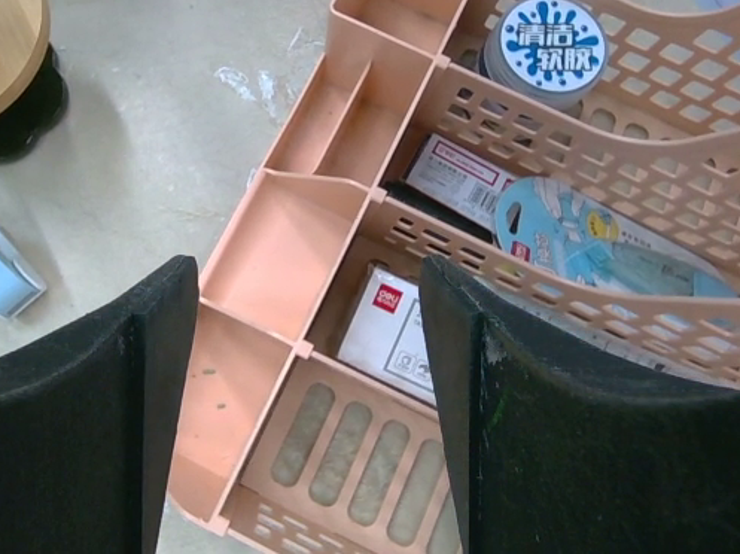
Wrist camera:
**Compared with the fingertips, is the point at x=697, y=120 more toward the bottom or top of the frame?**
Top.

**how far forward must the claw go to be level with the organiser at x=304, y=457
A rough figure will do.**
13 mm.

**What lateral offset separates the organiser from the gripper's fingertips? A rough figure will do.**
Left by 3 mm.

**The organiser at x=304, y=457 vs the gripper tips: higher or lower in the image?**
Lower.

